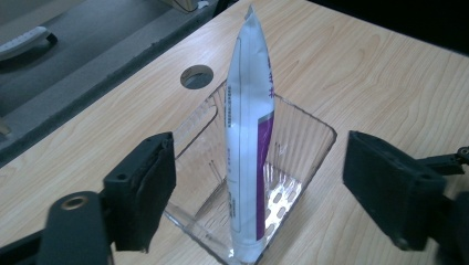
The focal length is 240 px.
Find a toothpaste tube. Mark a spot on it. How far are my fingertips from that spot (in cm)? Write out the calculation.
Where the fingertips would meet: pixel (255, 148), depth: about 11.4 cm
Toothpaste tube: pixel (249, 83), depth: about 15.9 cm
Forward = object depth - fingertip depth = 15.9 - 11.4 = 4.5 cm
Right of the fingertips: about 0.0 cm
Down from the fingertips: about -4.0 cm
Distance = sqrt(forward^2 + right^2 + down^2) = sqrt(4.5^2 + 0.0^2 + (-4.0)^2) = 6.0 cm
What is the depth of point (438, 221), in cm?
6.3
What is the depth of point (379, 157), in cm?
7.6
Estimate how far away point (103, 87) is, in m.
1.247
